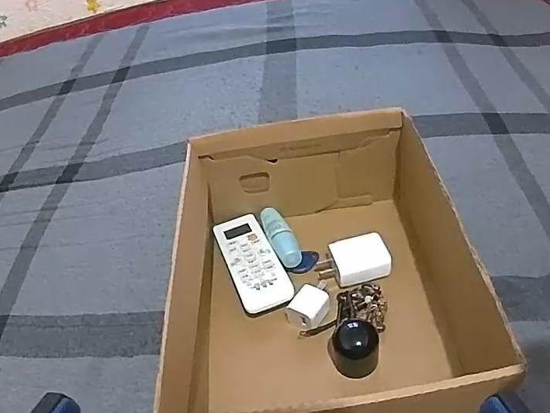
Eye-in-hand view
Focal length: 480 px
Prompt: If a finger tracing straight across the picture must touch the remote before the black puck, does it start from the right or left? Answer in JSON.
Response: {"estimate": "left"}

Prompt: When swapping the remote and the black puck, which object travels toward the right of the frame: the black puck or the remote? Answer in JSON.
Response: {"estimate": "the remote"}

